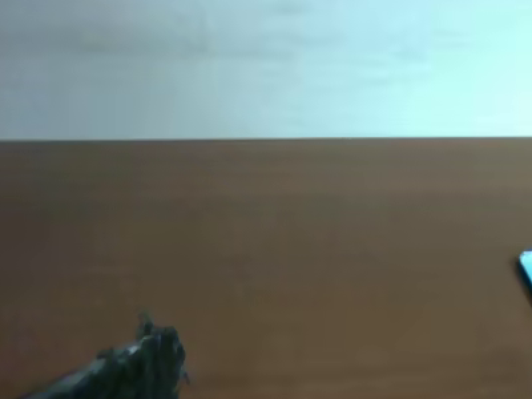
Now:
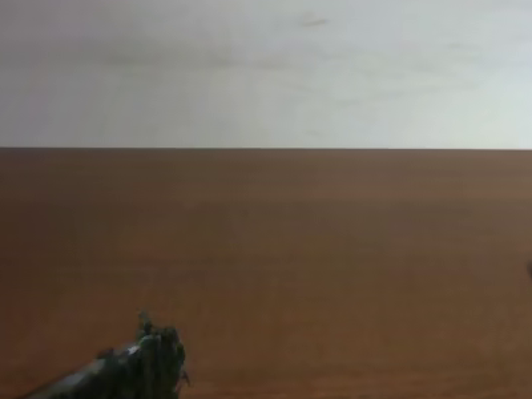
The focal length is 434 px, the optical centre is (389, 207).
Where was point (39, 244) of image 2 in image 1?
[10, 245]
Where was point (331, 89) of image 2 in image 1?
[312, 77]
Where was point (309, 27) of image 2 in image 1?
[286, 12]
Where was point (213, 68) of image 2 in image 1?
[188, 56]
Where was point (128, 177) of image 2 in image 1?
[103, 171]
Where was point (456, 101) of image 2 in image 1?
[440, 88]
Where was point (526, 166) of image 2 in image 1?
[510, 154]
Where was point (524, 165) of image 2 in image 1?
[508, 153]
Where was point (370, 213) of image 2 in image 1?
[352, 206]
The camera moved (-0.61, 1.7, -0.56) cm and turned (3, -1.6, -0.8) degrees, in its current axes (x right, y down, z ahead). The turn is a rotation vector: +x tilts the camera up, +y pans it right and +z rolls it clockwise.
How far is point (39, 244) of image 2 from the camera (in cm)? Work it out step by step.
In image 1: (10, 245)
Lens distortion: too large to triangulate
Depth by eye ~ 40.9 cm
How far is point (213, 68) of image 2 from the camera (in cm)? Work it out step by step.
In image 1: (188, 56)
Lens distortion: small
With the camera's turn undone = (188, 56) rotated by (-3, 1.6, 0.8) degrees = (208, 80)
Parallax in y = 80 - 68 = 12 px
Pixels from centre = 80 - 207 = -127 px
Depth = (focal length * move down - pixels from centre * move ahead) / parallax = (434 * 1.7 - (-127) * (-0.56)) / 12 = (737.8 - 71.12) / 12 = 666.68 / 12 = 55.6 cm
